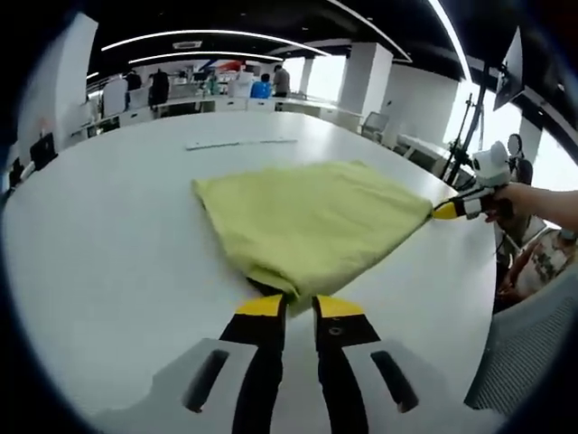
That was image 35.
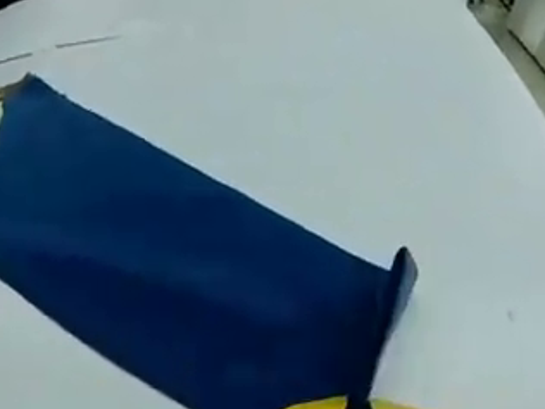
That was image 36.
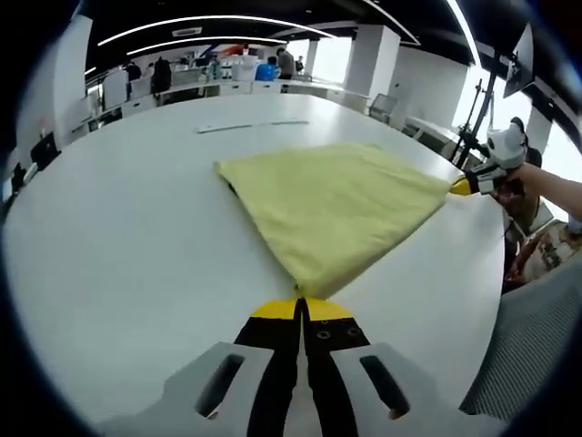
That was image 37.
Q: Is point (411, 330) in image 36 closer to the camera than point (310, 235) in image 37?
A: yep
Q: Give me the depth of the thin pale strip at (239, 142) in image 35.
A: 43.1cm
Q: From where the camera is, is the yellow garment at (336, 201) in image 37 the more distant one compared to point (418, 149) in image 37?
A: nope
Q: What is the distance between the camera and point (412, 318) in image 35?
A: 13.3cm
